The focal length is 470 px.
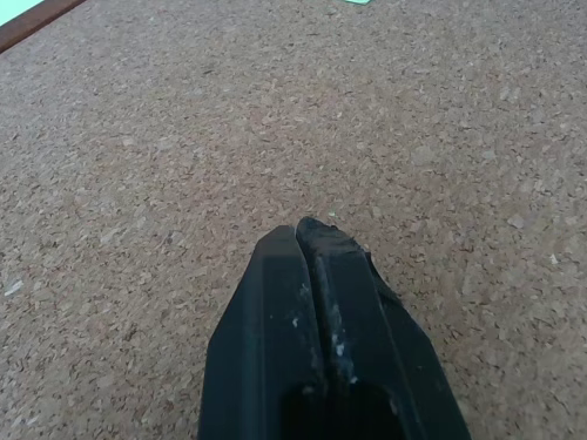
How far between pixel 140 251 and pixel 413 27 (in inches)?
4.82

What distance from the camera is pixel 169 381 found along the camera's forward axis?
0.093 m

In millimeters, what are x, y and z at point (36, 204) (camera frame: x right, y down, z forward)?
(-73, -4, 126)

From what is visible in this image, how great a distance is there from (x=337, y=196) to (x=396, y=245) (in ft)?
0.066

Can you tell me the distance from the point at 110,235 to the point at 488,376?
0.092 metres

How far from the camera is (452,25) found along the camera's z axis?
162 mm

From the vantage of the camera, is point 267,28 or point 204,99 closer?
point 204,99

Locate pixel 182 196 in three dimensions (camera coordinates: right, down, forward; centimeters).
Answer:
(-3.0, -0.6, 12.3)

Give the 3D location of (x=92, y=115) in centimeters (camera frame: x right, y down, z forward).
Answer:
(-6.8, -3.5, 15.0)

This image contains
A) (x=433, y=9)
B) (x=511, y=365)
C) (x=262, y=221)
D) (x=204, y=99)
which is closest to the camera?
(x=511, y=365)

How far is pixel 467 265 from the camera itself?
104 mm

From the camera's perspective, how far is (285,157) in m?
0.129

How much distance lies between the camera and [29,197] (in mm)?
128

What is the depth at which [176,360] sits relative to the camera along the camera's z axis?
0.313ft

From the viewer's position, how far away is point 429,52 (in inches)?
6.04

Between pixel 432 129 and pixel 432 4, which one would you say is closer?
pixel 432 129

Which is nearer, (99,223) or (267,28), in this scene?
(99,223)

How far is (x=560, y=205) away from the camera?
0.365 feet

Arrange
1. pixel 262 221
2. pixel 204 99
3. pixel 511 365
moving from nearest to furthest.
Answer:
pixel 511 365, pixel 262 221, pixel 204 99

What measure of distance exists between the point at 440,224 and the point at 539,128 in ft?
0.145

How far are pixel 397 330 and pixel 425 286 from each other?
0.033 metres

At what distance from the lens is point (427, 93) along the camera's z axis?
0.461 ft
